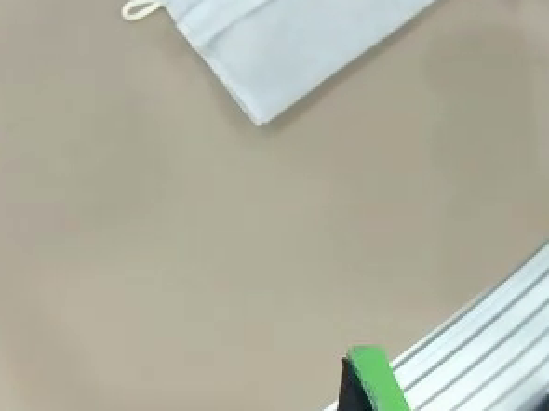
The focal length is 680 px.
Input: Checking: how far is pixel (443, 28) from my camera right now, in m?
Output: 0.639 meters
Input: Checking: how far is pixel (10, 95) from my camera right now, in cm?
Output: 61.7 centimeters
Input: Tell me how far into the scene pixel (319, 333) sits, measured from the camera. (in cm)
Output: 63.1 centimeters
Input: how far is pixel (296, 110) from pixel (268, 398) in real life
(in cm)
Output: 27.3 centimeters
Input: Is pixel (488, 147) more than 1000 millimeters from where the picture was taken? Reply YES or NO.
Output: NO
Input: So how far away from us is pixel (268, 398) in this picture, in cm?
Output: 62.8 centimeters
